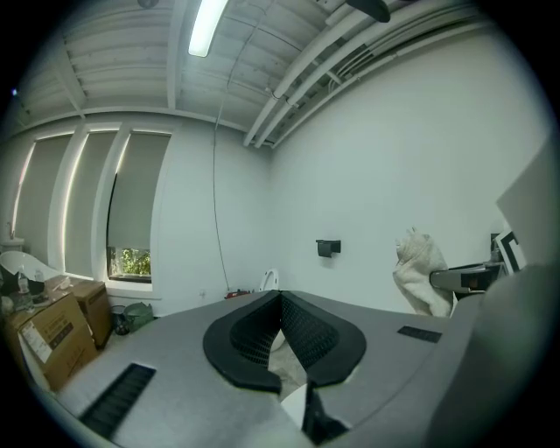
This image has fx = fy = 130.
lens-to-point <199, 292> distance	1.46 meters
point <265, 202> vs point <203, 296> nearer	point <203, 296>
camera depth of point <368, 144>	0.84 meters
point <245, 152> depth beyond point <343, 213>	0.95 meters
camera range to point <185, 207>	1.49 meters
point <199, 292> to point <343, 213> dist	1.92 meters
